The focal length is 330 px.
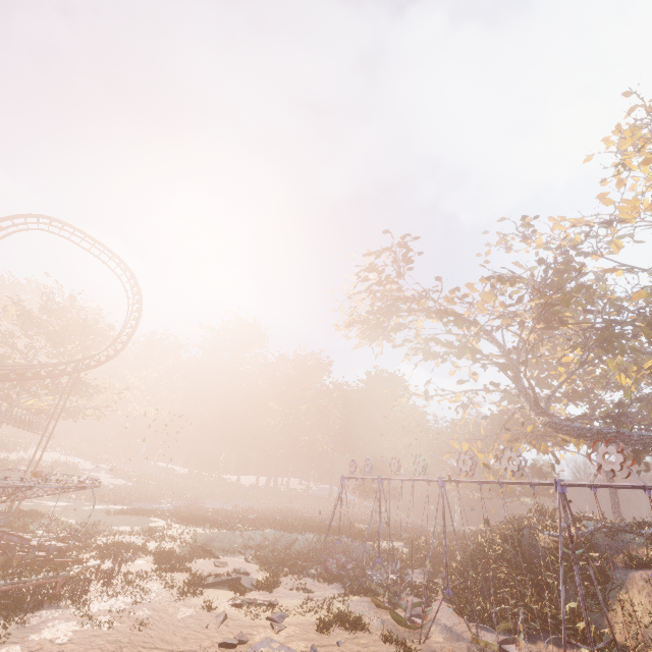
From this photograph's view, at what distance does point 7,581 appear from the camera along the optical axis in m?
11.7

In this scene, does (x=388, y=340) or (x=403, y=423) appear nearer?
(x=388, y=340)

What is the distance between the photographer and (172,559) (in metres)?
19.7

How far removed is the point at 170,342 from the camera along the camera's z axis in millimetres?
72000

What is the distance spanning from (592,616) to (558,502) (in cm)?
904

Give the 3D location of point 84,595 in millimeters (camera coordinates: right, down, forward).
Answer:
(-9759, 10868, 13148)

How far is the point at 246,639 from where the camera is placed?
1157 centimetres

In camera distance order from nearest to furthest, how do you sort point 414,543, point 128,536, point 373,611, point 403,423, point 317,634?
point 317,634
point 373,611
point 128,536
point 414,543
point 403,423

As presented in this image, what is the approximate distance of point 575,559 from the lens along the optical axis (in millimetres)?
10102

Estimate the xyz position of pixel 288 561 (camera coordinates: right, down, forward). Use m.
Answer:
(-2.63, 16.65, 23.02)

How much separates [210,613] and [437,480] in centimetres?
1161

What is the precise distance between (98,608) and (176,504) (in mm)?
37963

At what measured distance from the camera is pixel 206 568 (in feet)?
65.8

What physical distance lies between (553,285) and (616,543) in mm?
16654

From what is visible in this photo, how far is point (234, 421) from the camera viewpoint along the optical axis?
2985 inches

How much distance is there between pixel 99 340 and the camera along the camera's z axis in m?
38.2

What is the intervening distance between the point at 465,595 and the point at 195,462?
72.3 meters

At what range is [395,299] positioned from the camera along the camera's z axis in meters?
26.3

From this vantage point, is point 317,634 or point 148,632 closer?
point 148,632

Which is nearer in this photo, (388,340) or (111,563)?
(111,563)

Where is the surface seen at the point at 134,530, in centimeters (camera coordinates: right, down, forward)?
(-1557, 1665, 2658)

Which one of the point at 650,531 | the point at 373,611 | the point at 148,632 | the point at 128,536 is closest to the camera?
the point at 148,632

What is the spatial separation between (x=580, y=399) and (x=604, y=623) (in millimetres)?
33827
